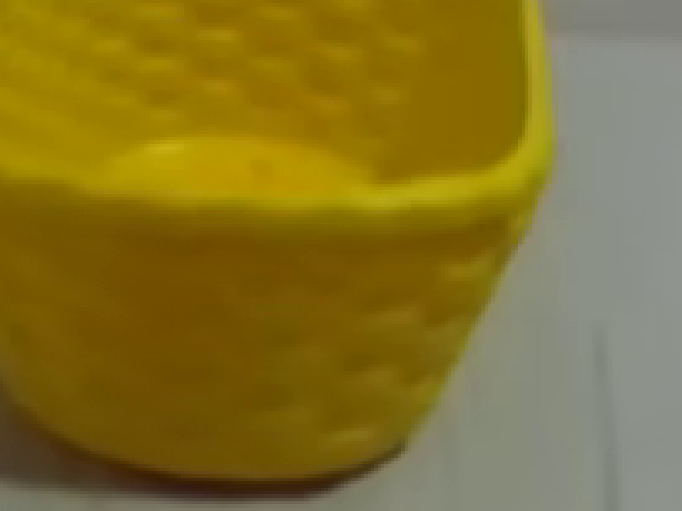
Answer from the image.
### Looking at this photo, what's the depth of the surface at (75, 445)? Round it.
0.41 m.

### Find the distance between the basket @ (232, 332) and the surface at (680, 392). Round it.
0.19 m.

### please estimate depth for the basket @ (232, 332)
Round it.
0.35 m.

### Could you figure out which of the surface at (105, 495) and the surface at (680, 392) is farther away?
The surface at (680, 392).

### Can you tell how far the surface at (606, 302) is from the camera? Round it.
0.51 m.

